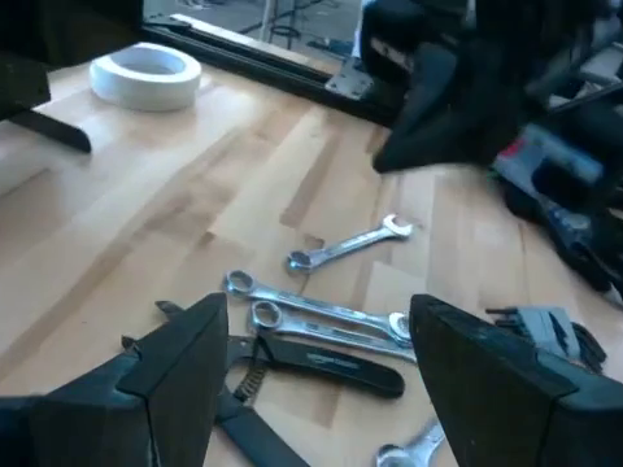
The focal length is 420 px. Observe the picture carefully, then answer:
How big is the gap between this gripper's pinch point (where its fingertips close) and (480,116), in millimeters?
182

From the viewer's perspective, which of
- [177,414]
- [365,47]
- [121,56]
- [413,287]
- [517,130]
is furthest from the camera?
[121,56]

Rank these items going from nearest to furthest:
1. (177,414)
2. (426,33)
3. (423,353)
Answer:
(177,414), (423,353), (426,33)

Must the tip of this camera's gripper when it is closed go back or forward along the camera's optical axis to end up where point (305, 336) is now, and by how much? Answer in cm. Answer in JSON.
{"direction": "forward", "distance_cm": 15.9}

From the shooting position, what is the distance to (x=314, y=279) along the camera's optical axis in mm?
313

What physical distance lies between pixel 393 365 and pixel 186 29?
0.583 metres

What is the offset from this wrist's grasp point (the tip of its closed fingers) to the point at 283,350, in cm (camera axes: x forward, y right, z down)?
(13.7, -1.9, 4.9)

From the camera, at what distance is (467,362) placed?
0.081 metres

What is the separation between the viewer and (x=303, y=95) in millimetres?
576

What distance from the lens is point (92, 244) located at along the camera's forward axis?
0.280m

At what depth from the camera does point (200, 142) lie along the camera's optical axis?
422 millimetres

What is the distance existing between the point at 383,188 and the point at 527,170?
0.175 m

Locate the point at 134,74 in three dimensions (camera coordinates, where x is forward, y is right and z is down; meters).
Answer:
(0.419, -0.182, -0.163)

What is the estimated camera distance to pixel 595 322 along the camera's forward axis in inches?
14.28

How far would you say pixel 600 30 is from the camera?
0.830 feet

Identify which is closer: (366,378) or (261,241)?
(366,378)

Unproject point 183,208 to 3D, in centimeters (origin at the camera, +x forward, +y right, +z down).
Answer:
(33.6, -10.4, -2.1)

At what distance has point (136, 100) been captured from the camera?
0.427 meters

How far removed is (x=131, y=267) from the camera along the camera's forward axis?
273mm

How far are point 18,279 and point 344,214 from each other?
25.8 cm

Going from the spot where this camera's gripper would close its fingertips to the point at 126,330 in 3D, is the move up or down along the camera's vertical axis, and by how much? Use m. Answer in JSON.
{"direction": "down", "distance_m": 0.036}

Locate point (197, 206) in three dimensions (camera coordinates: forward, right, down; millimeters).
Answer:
(342, -94, -22)

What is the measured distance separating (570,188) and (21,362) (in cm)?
31.7

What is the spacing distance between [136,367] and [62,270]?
9.20 inches

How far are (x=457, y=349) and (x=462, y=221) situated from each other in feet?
1.220

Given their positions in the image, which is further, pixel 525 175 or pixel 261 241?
pixel 525 175

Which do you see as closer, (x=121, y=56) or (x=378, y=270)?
(x=378, y=270)
